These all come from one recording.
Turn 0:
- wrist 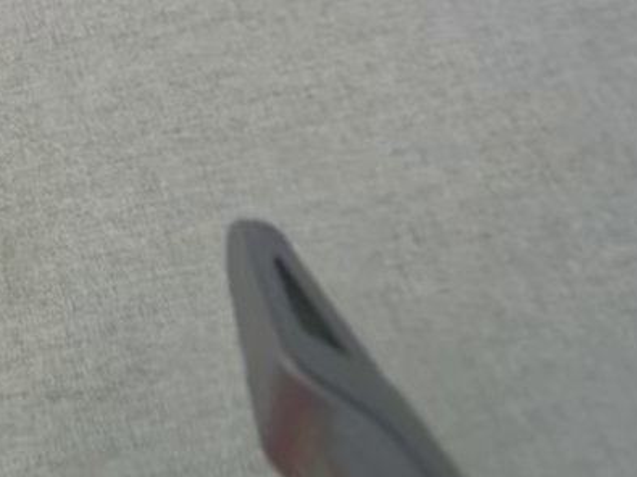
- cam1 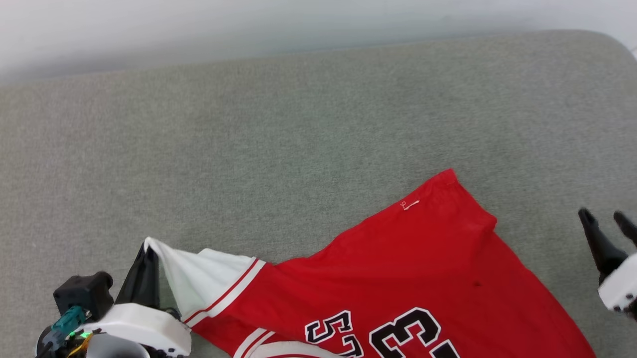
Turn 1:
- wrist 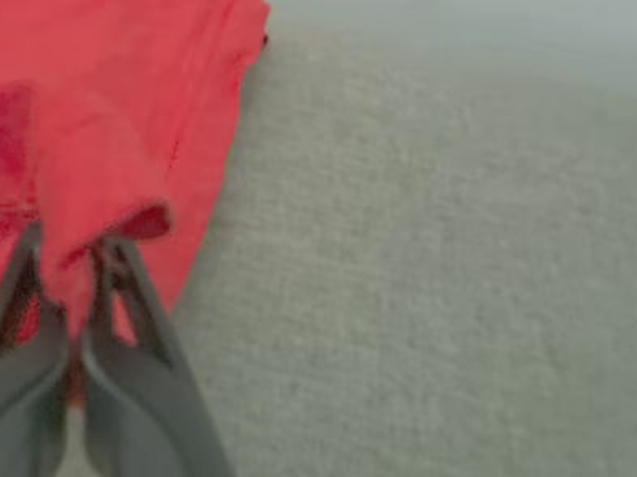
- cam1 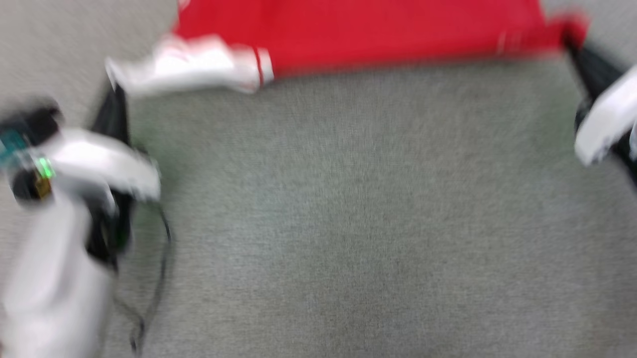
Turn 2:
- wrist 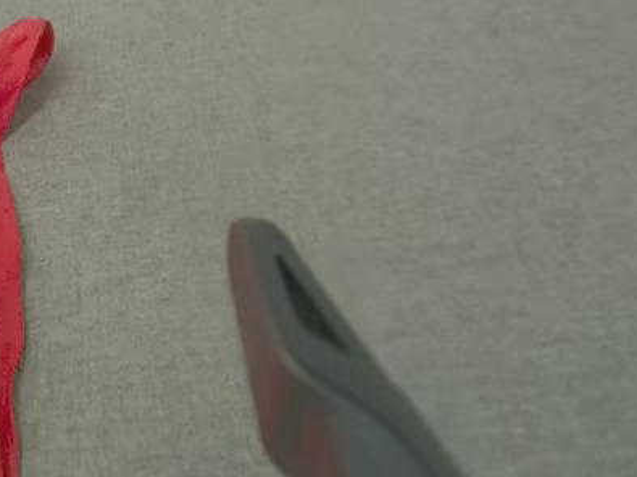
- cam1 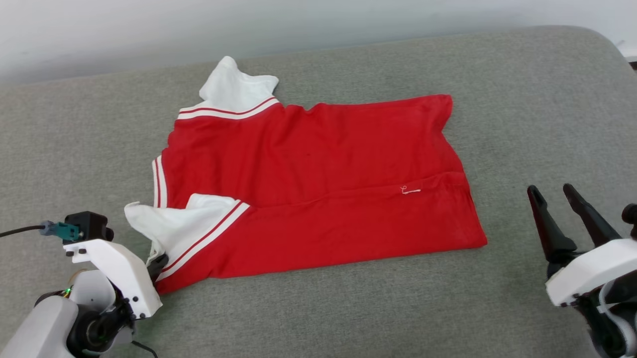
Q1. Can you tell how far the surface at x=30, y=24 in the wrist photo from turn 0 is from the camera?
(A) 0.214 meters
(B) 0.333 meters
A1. A

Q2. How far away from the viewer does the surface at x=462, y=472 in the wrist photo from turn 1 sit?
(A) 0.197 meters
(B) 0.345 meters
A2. A

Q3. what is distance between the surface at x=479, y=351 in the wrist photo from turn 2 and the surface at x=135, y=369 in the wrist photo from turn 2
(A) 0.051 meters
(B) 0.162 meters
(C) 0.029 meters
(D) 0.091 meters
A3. D

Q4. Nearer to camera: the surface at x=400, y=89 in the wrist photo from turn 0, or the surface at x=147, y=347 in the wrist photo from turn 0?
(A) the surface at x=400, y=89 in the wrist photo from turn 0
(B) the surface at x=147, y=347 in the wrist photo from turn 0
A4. B

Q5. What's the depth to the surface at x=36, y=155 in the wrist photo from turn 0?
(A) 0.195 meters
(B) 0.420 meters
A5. A

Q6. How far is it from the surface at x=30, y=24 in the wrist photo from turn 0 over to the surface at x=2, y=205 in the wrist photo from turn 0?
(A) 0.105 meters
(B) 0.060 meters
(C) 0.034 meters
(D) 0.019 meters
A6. B

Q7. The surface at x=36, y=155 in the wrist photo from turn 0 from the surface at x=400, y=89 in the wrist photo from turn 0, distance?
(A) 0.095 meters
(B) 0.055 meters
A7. A

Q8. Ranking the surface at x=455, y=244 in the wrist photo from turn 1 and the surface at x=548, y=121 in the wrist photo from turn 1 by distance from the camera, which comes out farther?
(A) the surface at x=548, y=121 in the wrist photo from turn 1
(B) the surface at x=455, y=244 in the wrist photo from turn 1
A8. A

